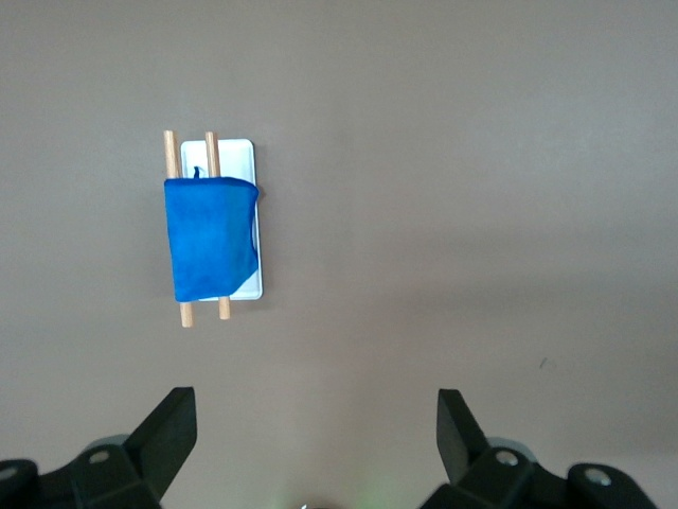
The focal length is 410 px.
<question>Looking at this photo, what's the depth of the towel near 211,239? Give it in cm. A rough figure will do.</question>
<answer>I'd say 52 cm.</answer>
<question>Should the hand be moved left or right to match up with the towel near 211,239?</question>
<answer>Left.</answer>
<question>In the wrist cam view, is the towel near 211,239 up or down from where the gripper points, and by how much? Give it in cm. A rough figure will do.</question>
<answer>Approximately 6 cm up.</answer>
